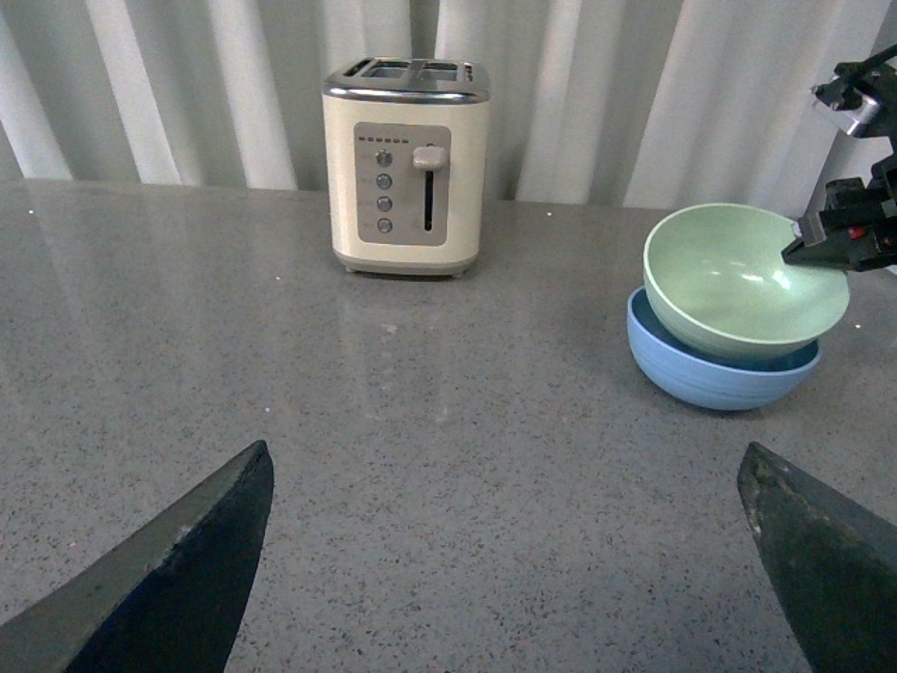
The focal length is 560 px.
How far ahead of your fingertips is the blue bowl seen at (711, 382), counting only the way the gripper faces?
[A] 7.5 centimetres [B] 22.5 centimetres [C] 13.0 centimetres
[B]
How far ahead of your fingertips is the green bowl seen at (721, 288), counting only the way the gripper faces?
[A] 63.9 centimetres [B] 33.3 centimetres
[B]
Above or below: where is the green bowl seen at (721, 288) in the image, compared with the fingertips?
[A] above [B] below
[A]
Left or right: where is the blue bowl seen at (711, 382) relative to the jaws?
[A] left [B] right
[B]
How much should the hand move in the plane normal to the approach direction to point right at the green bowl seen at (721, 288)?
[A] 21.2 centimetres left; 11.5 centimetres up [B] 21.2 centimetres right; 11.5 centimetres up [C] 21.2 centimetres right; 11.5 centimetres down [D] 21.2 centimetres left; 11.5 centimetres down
[C]
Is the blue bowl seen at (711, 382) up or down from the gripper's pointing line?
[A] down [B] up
[A]
